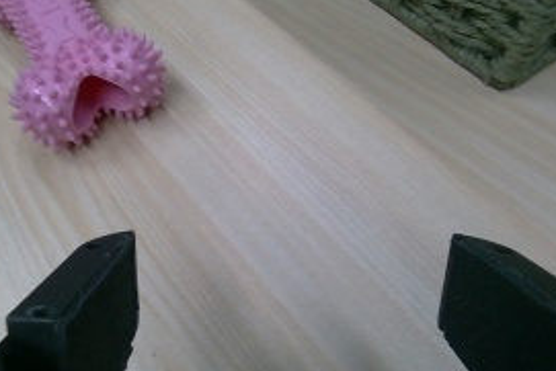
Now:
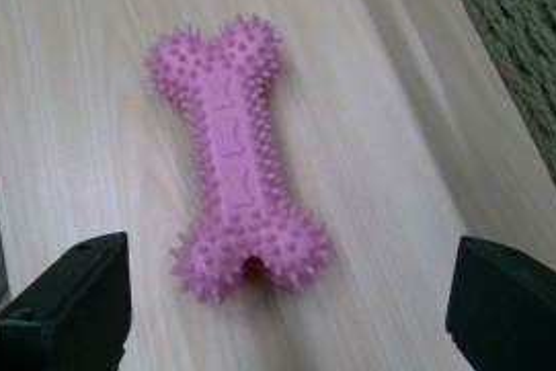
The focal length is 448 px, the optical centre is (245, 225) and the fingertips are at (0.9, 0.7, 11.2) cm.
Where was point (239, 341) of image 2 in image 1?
[107, 179]
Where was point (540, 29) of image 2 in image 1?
out of view
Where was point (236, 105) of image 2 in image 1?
out of view
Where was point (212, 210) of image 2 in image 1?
[40, 55]
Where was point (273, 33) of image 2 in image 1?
out of view
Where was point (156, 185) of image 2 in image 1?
[0, 92]
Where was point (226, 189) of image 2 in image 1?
[49, 34]
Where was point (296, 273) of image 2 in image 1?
[139, 86]
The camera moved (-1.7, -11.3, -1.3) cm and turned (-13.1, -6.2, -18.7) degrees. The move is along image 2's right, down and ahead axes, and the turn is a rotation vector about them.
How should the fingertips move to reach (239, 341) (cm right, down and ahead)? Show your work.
Same point in image 1: (107, 179)
Lens distortion: small
Corrected for the turn = (107, 179) rotated by (13.1, 6.2, 18.7) degrees = (191, 39)
Parallax in y = 39 - 341 = -302 px
Pixels from centre = 39 - 225 = -186 px
Depth = (focal length * move down - pixels from centre * move ahead) / parallax = (448 * (-11.3) - (-186) * (-1.3)) / (-302) = (-5062.4 - 241.8) / (-302) = -5304.2 / (-302) = 17.6 cm
Right of the camera = (x - centre x) * depth / focal length = (239 - 245) * 17.6 / 448 = -0.2 cm
Down from the camera = (y - centre y) * depth / focal length = (341 - 225) * 17.6 / 448 = 4.6 cm
From the fingertips = (right, down, depth) - fingertips = (-0.2, 4.6, 17.6) - (0.9, 0.7, 11.2) = (-1.1, 3.9, 6.4) cm
If I closed now, would that point be between the fingertips? no
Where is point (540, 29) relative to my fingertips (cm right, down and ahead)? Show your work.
Same point in image 1: out of view, so can't triangulate
Depth by eye ≈ 17.3 cm
Right of the camera ≈ 11.5 cm
Down from the camera ≈ -7.7 cm
From the fingertips = (right, down, depth) - fingertips = (11.5, -7.7, 17.3) - (0.9, 0.7, 11.2) = (10.6, -8.4, 6.1) cm
If I closed now, would that point be between the fingertips? no
